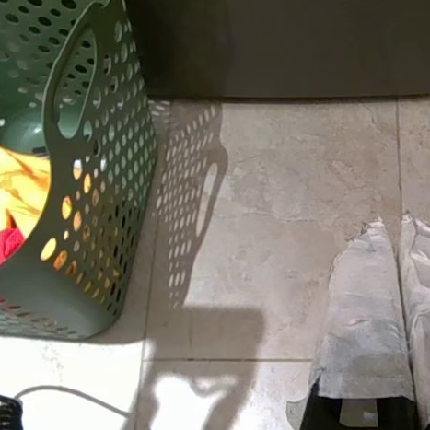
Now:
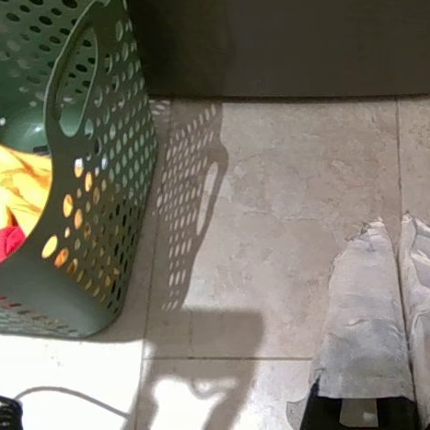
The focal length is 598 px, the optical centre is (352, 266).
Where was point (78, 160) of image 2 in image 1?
[77, 162]
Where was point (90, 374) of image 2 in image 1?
[90, 375]
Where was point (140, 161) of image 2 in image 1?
[139, 162]
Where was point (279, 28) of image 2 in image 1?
[279, 28]
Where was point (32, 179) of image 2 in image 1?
[31, 180]
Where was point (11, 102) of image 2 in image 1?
[10, 103]
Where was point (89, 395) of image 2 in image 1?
[90, 394]
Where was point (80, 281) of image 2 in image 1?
[79, 283]
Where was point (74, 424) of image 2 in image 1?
[74, 423]
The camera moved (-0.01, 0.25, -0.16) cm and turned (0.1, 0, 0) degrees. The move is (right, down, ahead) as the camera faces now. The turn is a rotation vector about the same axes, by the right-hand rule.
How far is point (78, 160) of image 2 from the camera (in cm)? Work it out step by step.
Same point in image 1: (77, 162)
Lens distortion: small
Without the rotation = (77, 162) rotated by (-0.1, 0, 0) degrees = (77, 163)
Shift in y = 163 - 160 = 3 px, too small to triangulate
Depth ≈ 53.1 cm
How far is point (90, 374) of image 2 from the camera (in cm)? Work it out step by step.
Same point in image 1: (90, 375)
Lens distortion: small
Without the rotation = (90, 375) rotated by (-0.1, 0, 0) degrees = (90, 376)
Shift in y = 376 - 374 = 2 px, too small to triangulate
Depth ≈ 70.5 cm
